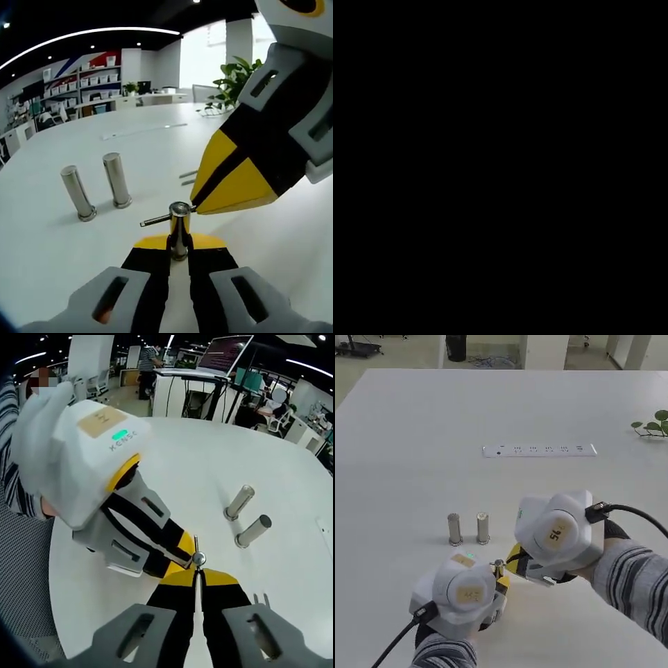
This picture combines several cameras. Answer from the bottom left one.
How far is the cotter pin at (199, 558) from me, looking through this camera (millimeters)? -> roughly 120 millimeters
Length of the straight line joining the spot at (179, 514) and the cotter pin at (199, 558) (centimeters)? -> roughly 10.6 centimeters
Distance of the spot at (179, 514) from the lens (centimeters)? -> roughly 22.1 centimeters
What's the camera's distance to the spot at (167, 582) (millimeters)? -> roughly 84 millimeters
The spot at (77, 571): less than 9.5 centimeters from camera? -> no
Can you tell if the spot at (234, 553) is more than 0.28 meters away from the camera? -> no
